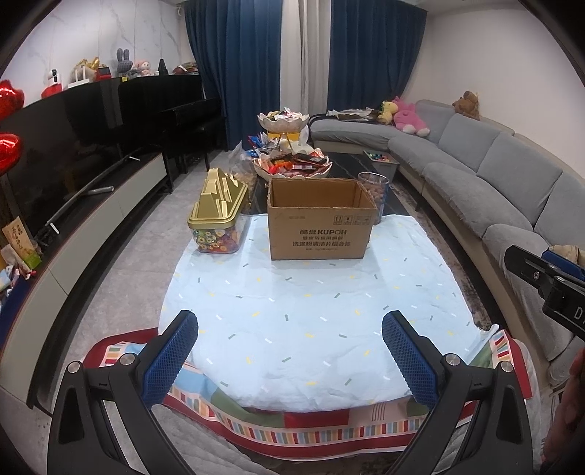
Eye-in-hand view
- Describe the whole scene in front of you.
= You are looking along a table with a pale cover and a colourful striped border, with a brown carton, a gold-topped container and baskets of packets towards its far end. A grey sofa with stuffed toys runs along the right, and a low cabinet with a big black screen stands on the left. Dark blue curtains hang at the back, and black gripper arms reach in from the near edge.
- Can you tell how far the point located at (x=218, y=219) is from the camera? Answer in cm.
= 50.5
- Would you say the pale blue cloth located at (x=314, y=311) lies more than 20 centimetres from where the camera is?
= yes
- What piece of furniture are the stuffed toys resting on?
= The grey sofa.
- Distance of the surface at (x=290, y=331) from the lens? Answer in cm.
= 40.5
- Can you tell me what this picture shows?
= It shows a living room with a long covered table in the middle, a brown carton at its far end, a grey sofa on the right and black gripper parts at the near edge.
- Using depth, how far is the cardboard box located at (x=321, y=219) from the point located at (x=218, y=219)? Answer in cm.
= 23.7
